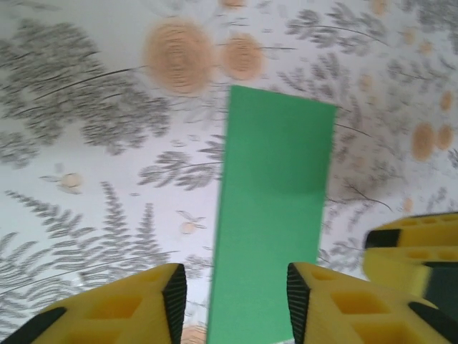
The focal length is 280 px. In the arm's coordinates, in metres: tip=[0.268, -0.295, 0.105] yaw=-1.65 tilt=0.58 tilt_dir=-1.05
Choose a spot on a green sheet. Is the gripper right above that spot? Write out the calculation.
Green sheet: at (279, 141)
Going straight down, the gripper lands at: (165, 211)
Offset right in the picture: about 0.085 m
Offset up in the picture: about 0.041 m
Picture right, in the arm's axes = (cos(yaw), sin(yaw)) = (cos(-1.65), sin(-1.65)) = (-0.079, -0.997)
Picture up, in the arm's axes = (-sin(yaw), cos(yaw)) = (0.997, -0.079)
Move = offset right * picture right + offset up * picture up = 0.085 * (-0.079, -0.997) + 0.041 * (0.997, -0.079) = (0.034, -0.088) m
New position = tip + move = (0.268, -0.295) + (0.034, -0.088) = (0.302, -0.383) m
Distance to move = sqrt(0.034^2 + (-0.088)^2) = 0.094 m
Lined up (within 0.02 m)? 0.094 >= 0.02, so no
